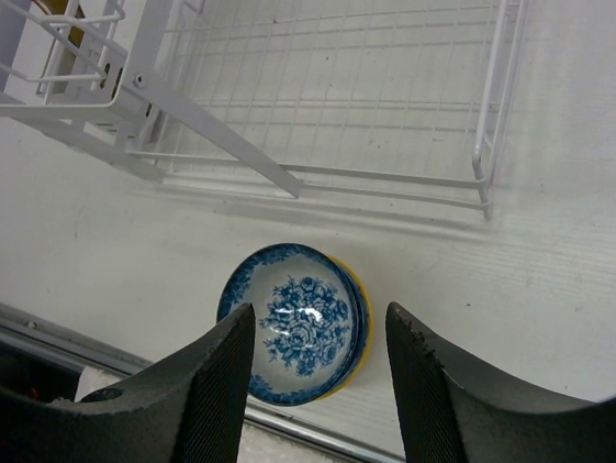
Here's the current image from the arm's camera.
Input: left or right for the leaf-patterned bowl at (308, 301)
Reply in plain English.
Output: Left!
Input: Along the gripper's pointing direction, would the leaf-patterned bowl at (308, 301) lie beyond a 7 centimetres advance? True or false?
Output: True
